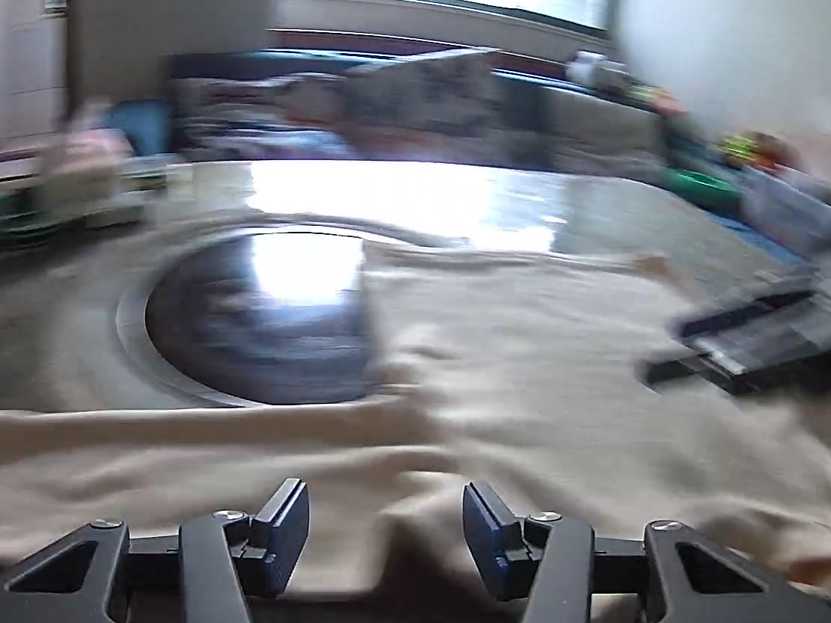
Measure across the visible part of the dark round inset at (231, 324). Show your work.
Real size ≈ 13.7 cm
Opposite edges: (148, 334), (366, 309)
Size in pixels = √((366 - 148)² + (334 - 309)²) = 219 px
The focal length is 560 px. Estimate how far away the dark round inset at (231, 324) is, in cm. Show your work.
Depth = focal length × real size / size in pixels = 560 × 13.7 / 219 = 35.0 cm
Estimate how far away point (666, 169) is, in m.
2.205
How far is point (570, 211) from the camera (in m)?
0.592
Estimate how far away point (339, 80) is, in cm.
189.9
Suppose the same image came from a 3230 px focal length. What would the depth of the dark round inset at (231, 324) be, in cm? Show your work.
Depth = focal length × real size / size in pixels = 3230 × 13.7 / 219 = 202.1 cm
